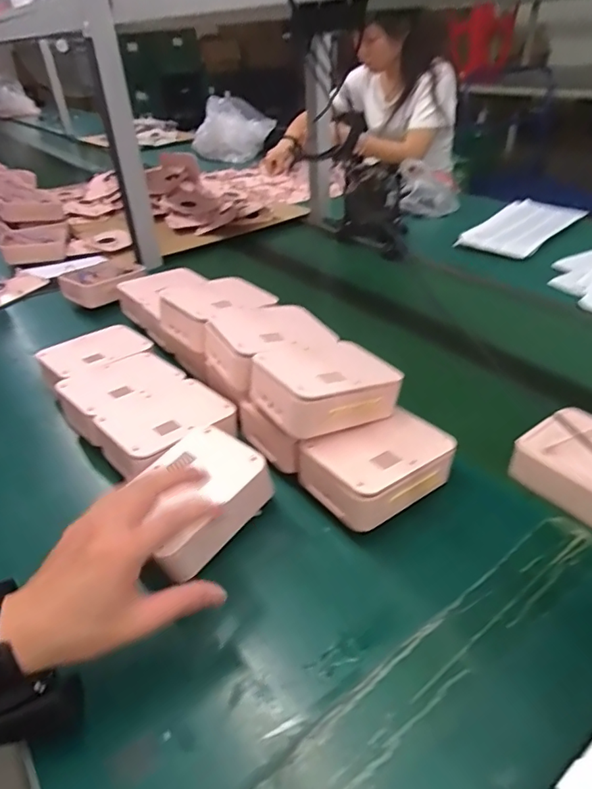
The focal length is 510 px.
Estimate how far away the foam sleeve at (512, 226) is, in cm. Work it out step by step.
Endpoints: (454, 245), (586, 212)
Actual size ≈ 29.0 cm
Size in pixels = √((586 − 454)² + (245 − 212)²) = 136 px
Distance from the camera = focal length × actual size ÷ size in pixels = 510 × 29.0 ÷ 136 = 108.8 cm
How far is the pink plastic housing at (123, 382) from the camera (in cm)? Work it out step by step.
Endpoints: (68, 423), (154, 353)
Actual size ≈ 13.5 cm
Size in pixels = √((154 − 68)² + (423 − 353)²) = 111 px
Distance from the camera = focal length × actual size ÷ size in pixels = 510 × 13.5 ÷ 111 = 62.0 cm
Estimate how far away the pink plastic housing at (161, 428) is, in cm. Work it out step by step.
Endpoints: (102, 453), (230, 401)
Actual size ≈ 15.3 cm
Size in pixels = √((230 − 102)² + (453 − 401)²) = 138 px
Distance from the camera = focal length × actual size ÷ size in pixels = 510 × 15.3 ÷ 138 = 56.5 cm
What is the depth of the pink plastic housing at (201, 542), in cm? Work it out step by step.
Endpoints: (153, 559), (260, 454)
Actual size ≈ 13.9 cm
Size in pixels = √((260 − 153)² + (559 − 454)²) = 150 px
Distance from the camera = focal length × actual size ÷ size in pixels = 510 × 13.9 ÷ 150 = 47.3 cm
